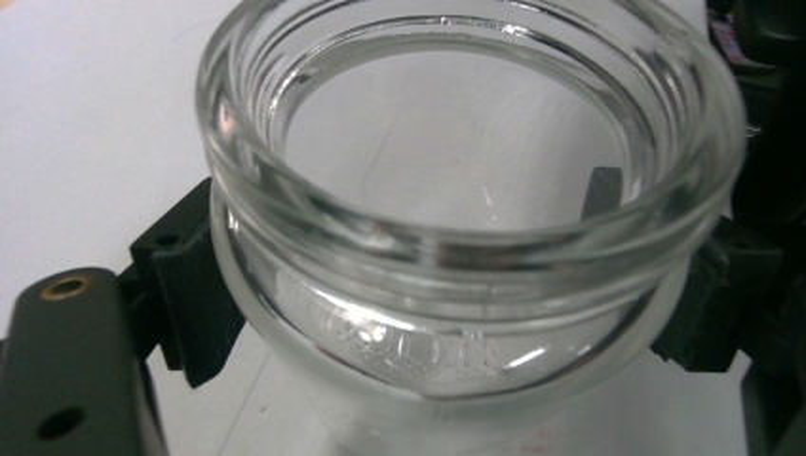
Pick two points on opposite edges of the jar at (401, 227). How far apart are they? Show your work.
True span ≈ 9.8 cm
Edges: (213, 227), (711, 227)
Span in the image = 711 - 213 = 498 px
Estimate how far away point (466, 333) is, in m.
0.077
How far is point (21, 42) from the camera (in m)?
0.283
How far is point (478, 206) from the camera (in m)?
0.215
